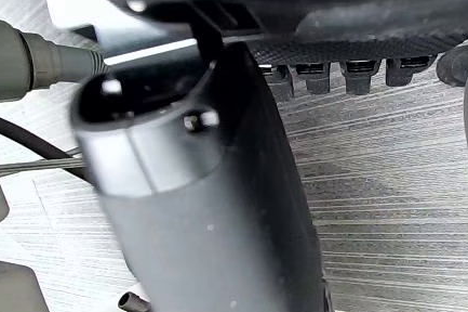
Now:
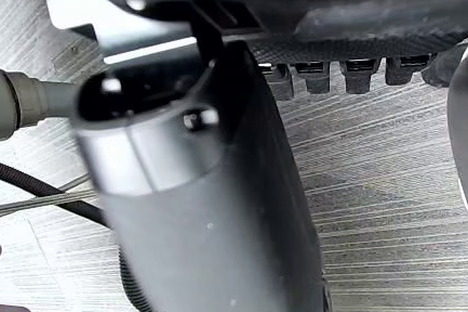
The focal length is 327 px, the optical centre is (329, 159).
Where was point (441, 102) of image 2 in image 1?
[455, 100]
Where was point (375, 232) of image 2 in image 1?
[374, 224]
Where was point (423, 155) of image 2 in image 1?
[429, 153]
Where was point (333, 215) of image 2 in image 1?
[333, 203]
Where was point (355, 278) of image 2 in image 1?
[349, 268]
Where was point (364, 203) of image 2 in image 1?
[366, 195]
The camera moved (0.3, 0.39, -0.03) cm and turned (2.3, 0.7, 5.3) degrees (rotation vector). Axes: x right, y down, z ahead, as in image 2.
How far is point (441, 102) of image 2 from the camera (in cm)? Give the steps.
In image 1: (455, 100)
Lens distortion: small
With the camera's turn undone = (455, 100) rotated by (-2.3, -0.7, -5.3) degrees = (444, 103)
Shift in x = 444 − 441 = 3 px, too small to triangulate
Depth ≈ 59.2 cm
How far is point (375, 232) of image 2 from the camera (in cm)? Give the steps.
In image 1: (374, 224)
Lens distortion: small
With the camera's turn undone = (374, 224) rotated by (-2.3, -0.7, -5.3) degrees = (377, 233)
Shift in x = 377 − 375 = 2 px, too small to triangulate
Depth ≈ 72.0 cm
